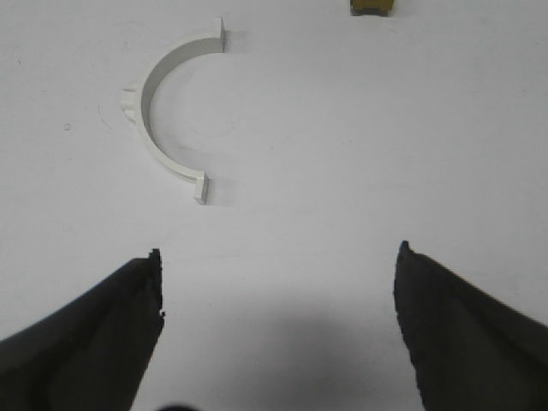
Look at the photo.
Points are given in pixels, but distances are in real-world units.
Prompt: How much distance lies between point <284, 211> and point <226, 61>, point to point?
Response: 14.0 cm.

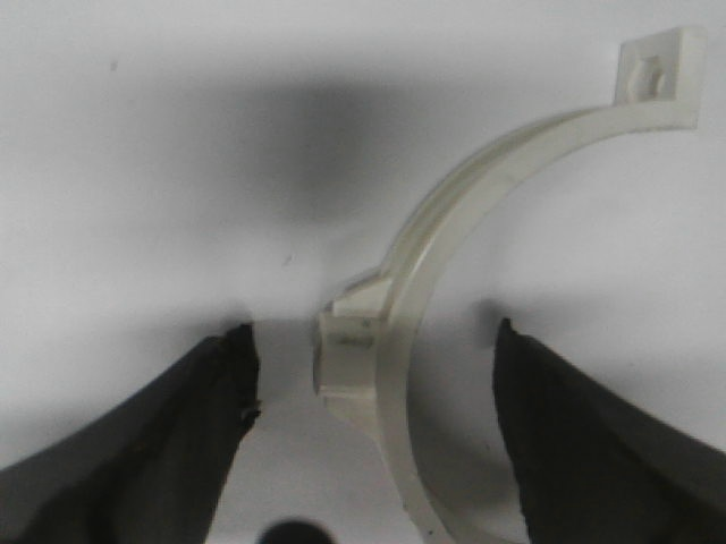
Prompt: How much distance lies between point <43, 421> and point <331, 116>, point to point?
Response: 9.0 cm.

